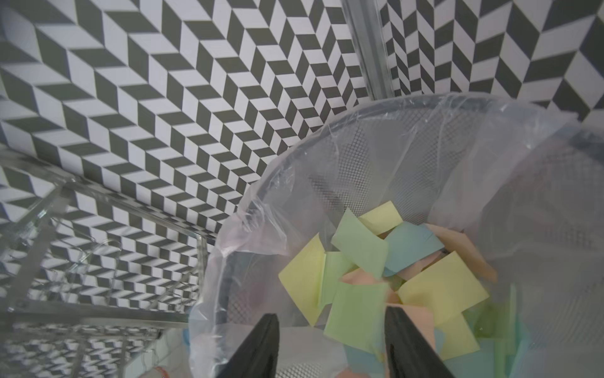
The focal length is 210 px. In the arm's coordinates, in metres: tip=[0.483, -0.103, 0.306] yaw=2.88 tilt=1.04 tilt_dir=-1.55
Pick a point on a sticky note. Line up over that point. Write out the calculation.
Sticky note: at (300, 276)
Going straight down, the gripper lands at: (310, 314)
Gap right in the image ≈ -0.047 m
Gap up in the image ≈ 0.031 m
Image right, in the arm's axes = (cos(yaw), sin(yaw)) = (cos(2.88), sin(2.88)) = (-0.966, 0.259)
Image up, in the arm's axes = (-sin(yaw), cos(yaw)) = (-0.259, -0.966)
Move = gap right * image right + gap up * image up = -0.047 * (-0.966, 0.259) + 0.031 * (-0.259, -0.966) = (0.037, -0.042) m
Goal = tip + move = (0.483, -0.103) + (0.037, -0.042) = (0.520, -0.145) m
Length of the move = sqrt(0.037^2 + (-0.042)^2) = 0.056 m
Already lined up (within 0.02 m)? 0.056 >= 0.02, so no
